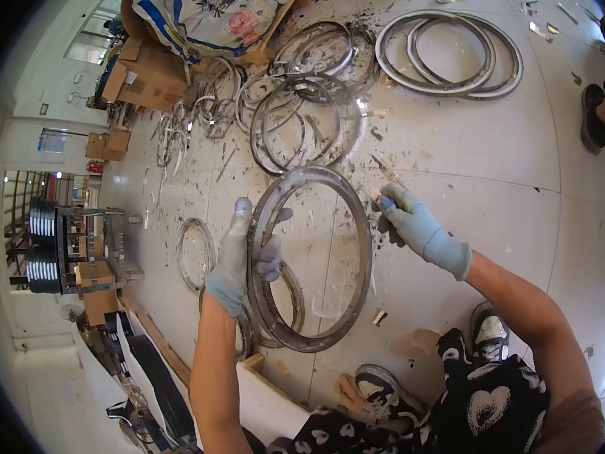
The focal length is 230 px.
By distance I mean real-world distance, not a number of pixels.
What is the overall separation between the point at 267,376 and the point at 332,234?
0.632 metres

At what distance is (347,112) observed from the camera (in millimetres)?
600

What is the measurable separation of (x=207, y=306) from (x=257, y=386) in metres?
0.581

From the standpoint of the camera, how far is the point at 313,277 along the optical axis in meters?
0.659

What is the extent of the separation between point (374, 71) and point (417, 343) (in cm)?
75.4

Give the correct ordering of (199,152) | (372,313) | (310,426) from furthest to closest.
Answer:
(199,152) > (372,313) > (310,426)

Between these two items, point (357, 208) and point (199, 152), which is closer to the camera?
point (357, 208)

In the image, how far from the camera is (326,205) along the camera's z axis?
635mm

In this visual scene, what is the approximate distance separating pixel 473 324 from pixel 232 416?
1.675 ft

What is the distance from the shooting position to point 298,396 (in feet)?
2.267

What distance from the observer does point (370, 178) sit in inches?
22.18

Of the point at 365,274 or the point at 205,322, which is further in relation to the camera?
the point at 365,274

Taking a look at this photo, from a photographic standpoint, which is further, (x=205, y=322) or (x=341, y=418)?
(x=341, y=418)

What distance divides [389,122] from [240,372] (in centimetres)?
92.5

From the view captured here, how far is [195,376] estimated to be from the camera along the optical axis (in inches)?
9.92

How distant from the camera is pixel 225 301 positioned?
0.942 ft

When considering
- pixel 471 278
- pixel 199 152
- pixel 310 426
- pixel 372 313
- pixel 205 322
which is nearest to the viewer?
pixel 471 278

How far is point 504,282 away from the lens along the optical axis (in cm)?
20.3

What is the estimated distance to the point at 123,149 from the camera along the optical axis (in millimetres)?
2082

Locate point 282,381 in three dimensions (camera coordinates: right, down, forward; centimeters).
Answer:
(-8.5, 57.9, 73.2)

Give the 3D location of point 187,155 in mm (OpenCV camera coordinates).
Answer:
(-627, -383, 1108)

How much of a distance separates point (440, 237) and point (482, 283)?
0.088 m

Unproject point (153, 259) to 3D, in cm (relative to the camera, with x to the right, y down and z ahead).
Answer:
(-107.0, 22.9, 140.7)
